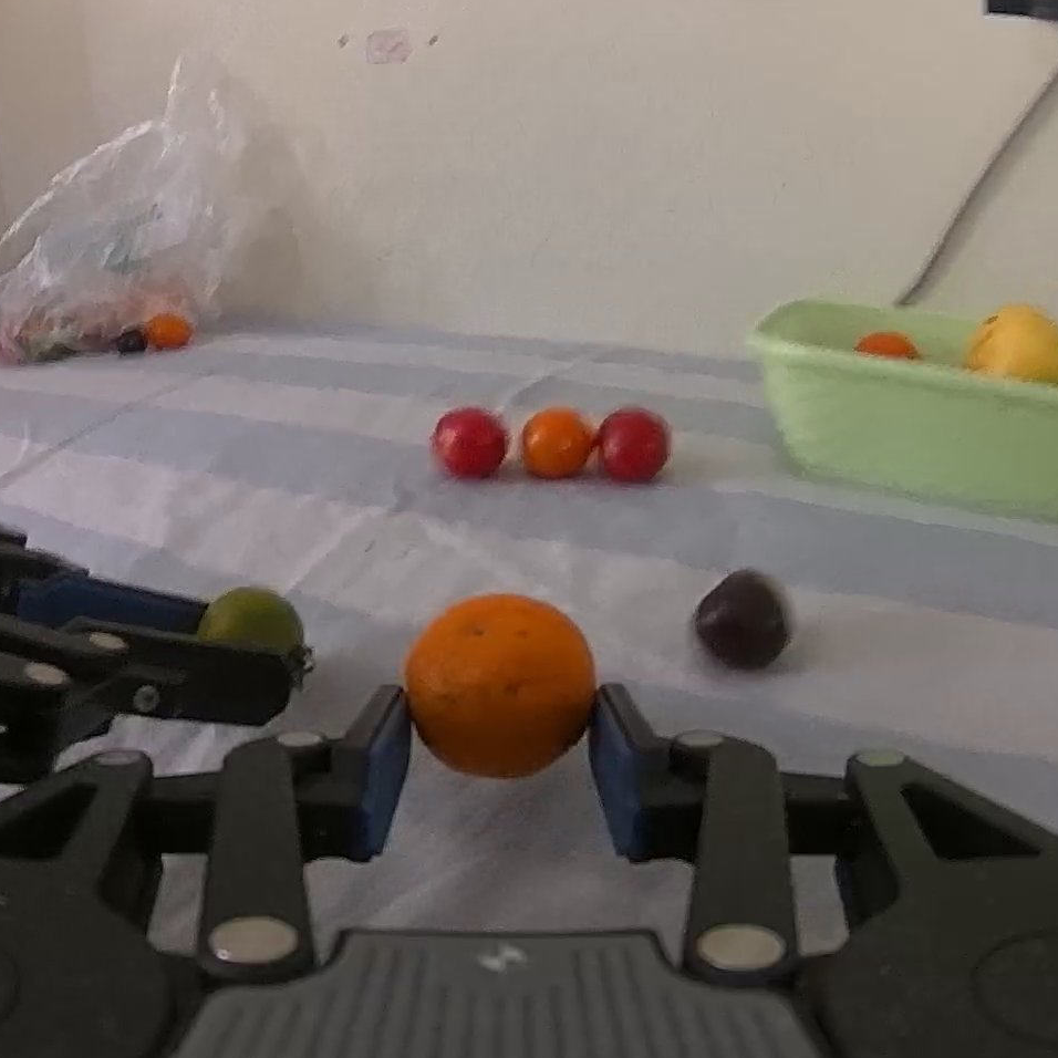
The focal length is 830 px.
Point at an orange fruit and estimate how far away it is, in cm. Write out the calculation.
Pixel: (500, 680)
Edges: (405, 686), (594, 686)
Size in the image = 594 - 405 = 189 px
Real size ~ 3.2 cm
Distance from the camera = focal length * real size / size in the image = 830 * 3.2 / 189 = 14.1 cm
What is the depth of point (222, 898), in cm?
6.2
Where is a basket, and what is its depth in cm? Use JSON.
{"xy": [924, 431], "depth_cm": 27.6}
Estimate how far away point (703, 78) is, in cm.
46.2
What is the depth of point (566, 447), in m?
0.31
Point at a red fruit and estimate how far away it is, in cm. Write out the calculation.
Pixel: (635, 441)
Edges: (634, 408), (634, 483)
Size in the image = 483 - 408 = 75 px
Real size ~ 2.9 cm
Distance from the camera = focal length * real size / size in the image = 830 * 2.9 / 75 = 32.1 cm
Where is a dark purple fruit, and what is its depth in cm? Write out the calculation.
Pixel: (739, 620)
Edges: (712, 655), (778, 589)
Size in the image = sqrt((778 - 712)**2 + (655 - 589)**2) = 93 px
Real size ~ 2.4 cm
Distance from the camera = focal length * real size / size in the image = 830 * 2.4 / 93 = 21.4 cm
